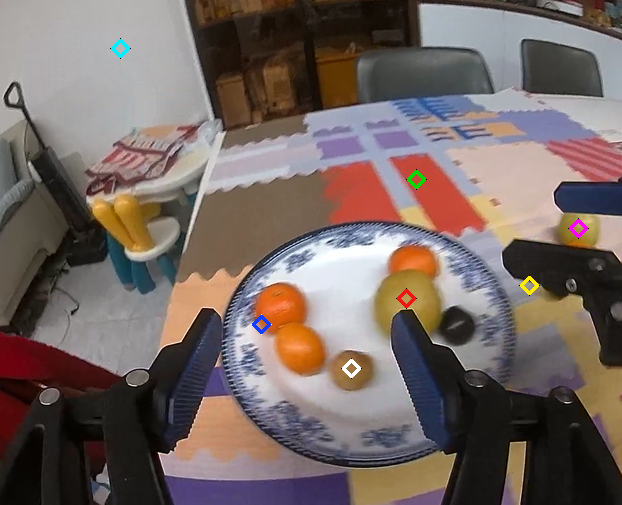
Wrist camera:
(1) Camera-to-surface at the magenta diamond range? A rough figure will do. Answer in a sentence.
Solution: It's 23 cm away.
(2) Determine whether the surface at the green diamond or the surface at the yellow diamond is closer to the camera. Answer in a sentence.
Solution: That's the surface at the yellow diamond.
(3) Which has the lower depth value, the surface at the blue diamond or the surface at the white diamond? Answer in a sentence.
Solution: It looks like the surface at the white diamond is nearer.
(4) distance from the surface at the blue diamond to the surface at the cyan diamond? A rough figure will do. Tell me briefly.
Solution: Straight line: 162 cm.
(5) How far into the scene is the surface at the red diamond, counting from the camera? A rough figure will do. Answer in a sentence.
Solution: I'd say 20 cm.
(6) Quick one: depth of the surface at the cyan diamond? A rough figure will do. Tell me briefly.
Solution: Estimated at 113 cm.
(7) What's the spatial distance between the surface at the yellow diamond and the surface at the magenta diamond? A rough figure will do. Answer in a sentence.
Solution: It's about 8 cm.
